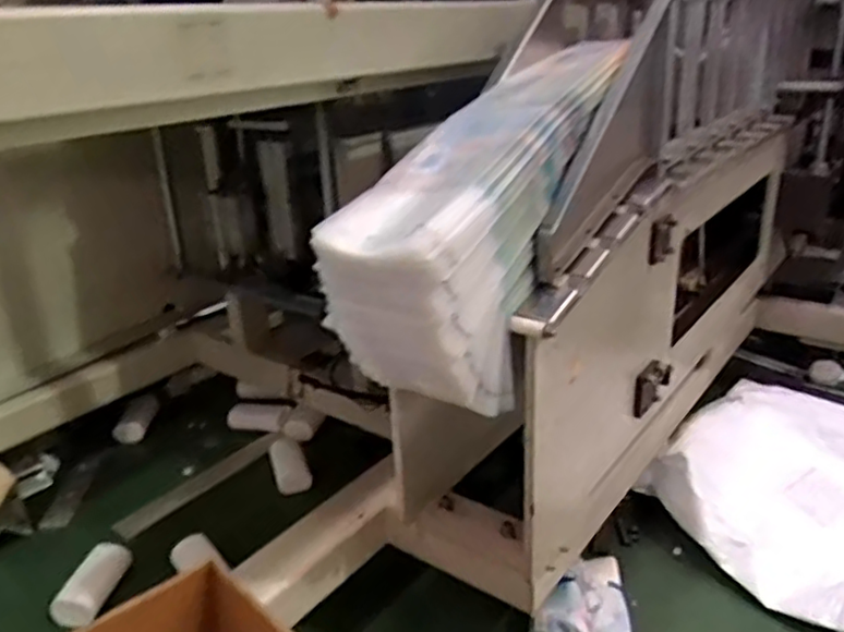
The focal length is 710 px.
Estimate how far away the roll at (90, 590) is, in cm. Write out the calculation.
Endpoints: (121, 544), (59, 626)
Actual span ≈ 16.1 cm
Span in pixels = √((121 − 59)² + (626 − 544)²) = 103 px
Distance from the camera = focal length × actual span ÷ span in pixels = 710 × 16.1 ÷ 103 = 111.0 cm
